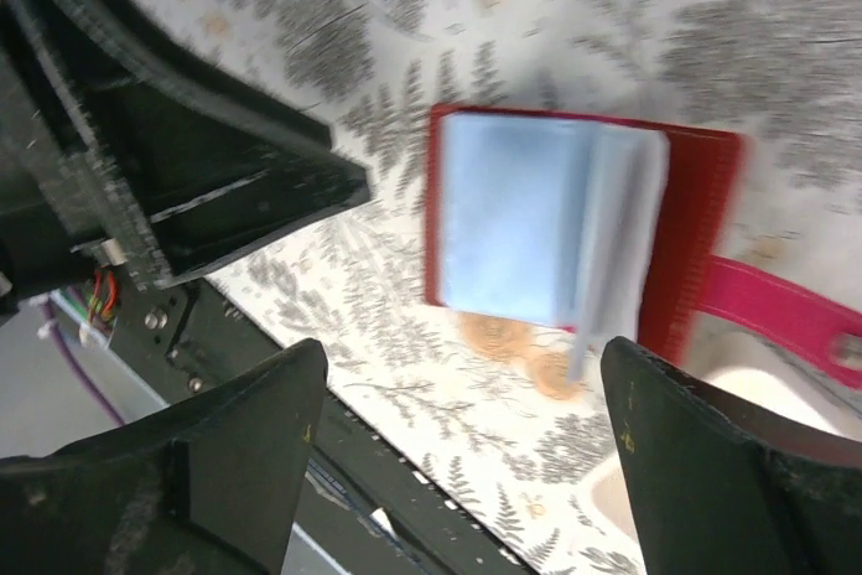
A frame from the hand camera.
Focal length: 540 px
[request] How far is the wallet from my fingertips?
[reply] about 11.2 cm
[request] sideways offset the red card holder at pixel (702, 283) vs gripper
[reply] 10.5 cm right
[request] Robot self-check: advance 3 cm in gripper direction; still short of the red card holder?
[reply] yes
